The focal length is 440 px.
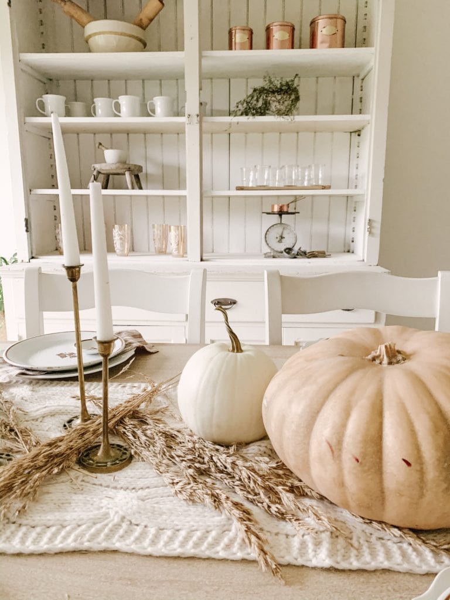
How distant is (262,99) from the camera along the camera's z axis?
2008 millimetres

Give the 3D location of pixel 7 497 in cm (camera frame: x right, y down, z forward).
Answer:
(-22, 20, 45)

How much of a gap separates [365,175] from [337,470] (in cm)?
179

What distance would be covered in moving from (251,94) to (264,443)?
6.45ft

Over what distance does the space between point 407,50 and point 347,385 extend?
228 cm

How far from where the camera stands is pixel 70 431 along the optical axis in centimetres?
55

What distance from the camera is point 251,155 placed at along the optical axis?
228 centimetres

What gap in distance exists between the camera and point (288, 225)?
2.17 m

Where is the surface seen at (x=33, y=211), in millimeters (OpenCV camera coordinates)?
(-915, -421, 2092)

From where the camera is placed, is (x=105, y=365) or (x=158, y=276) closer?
(x=105, y=365)

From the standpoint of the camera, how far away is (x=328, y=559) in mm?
382

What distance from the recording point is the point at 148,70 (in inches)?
80.9

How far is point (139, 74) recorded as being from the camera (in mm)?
2133

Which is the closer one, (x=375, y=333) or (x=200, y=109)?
(x=375, y=333)

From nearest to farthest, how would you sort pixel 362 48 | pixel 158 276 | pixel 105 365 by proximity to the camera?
pixel 105 365
pixel 158 276
pixel 362 48

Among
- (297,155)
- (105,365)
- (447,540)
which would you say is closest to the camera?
(447,540)

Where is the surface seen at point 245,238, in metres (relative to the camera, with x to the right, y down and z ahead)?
(0.11, -0.33, 2.35)

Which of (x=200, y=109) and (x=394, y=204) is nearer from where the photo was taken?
(x=200, y=109)

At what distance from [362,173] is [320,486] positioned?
6.25 feet

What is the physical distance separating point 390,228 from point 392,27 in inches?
36.6

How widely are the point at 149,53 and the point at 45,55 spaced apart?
0.46 meters

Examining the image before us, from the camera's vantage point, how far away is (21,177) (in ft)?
6.57

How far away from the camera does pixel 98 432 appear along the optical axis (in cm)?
56
